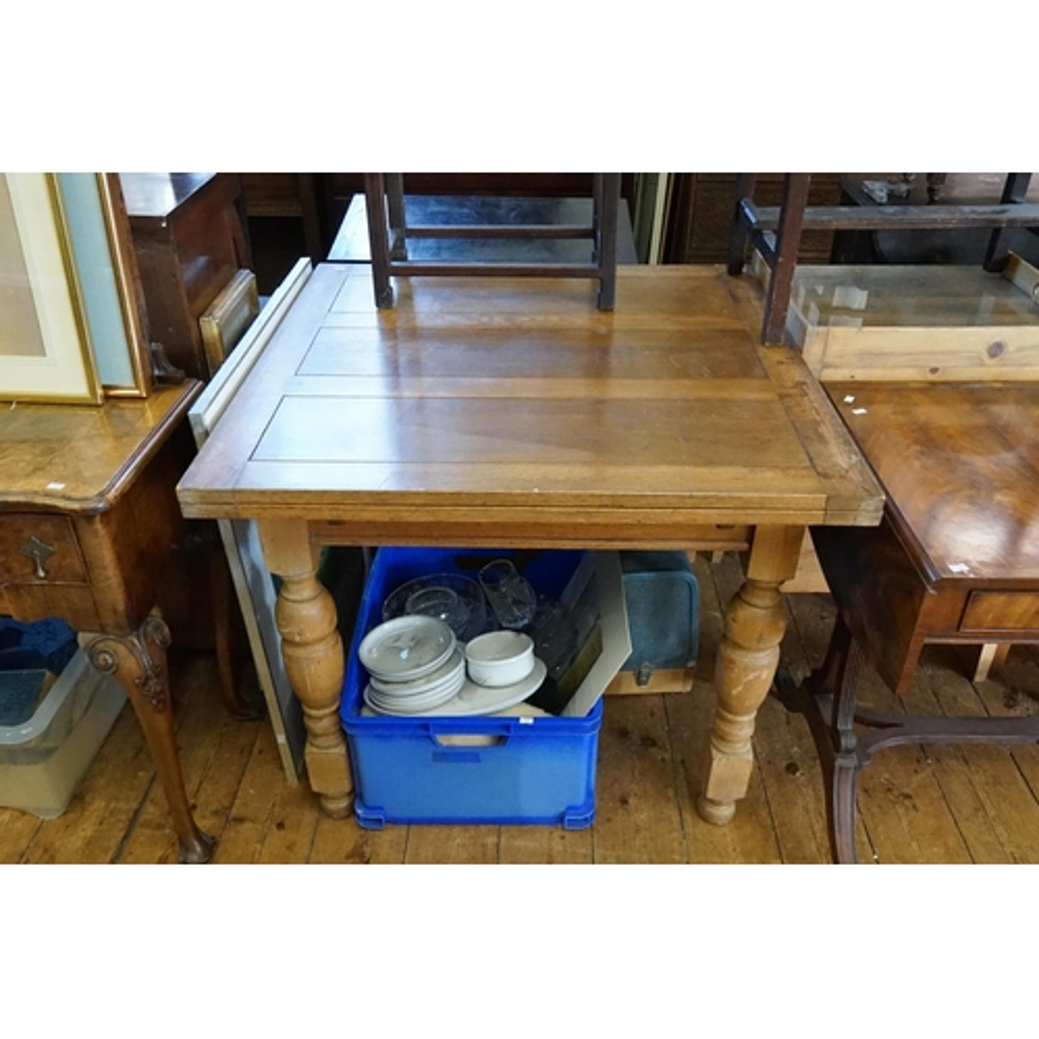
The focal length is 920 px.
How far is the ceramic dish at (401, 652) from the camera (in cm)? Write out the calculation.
Edge pixels: (360, 663), (453, 632)
Real size ≈ 17.7 cm
Size in pixels = √((453 − 360)² + (663 − 632)²) = 98 px
Distance = focal length × real size / size in pixels = 920 × 17.7 / 98 = 166.2 cm
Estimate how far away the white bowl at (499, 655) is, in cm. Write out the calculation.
Edge pixels: (465, 659), (534, 659)
Real size ≈ 12.4 cm
Size in pixels = 534 − 465 = 69 px
Distance = focal length × real size / size in pixels = 920 × 12.4 / 69 = 165.3 cm
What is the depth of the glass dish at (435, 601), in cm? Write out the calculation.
Edge pixels: (386, 598), (488, 624)
Real size ≈ 21.6 cm
Size in pixels = √((488 − 386)² + (624 − 598)²) = 105 px
Distance = focal length × real size / size in pixels = 920 × 21.6 / 105 = 189.3 cm
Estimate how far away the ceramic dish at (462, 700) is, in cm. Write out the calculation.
Edge pixels: (365, 705), (546, 677)
Real size ≈ 32.2 cm
Size in pixels = √((546 − 365)² + (705 − 677)²) = 183 px
Distance = focal length × real size / size in pixels = 920 × 32.2 / 183 = 161.9 cm
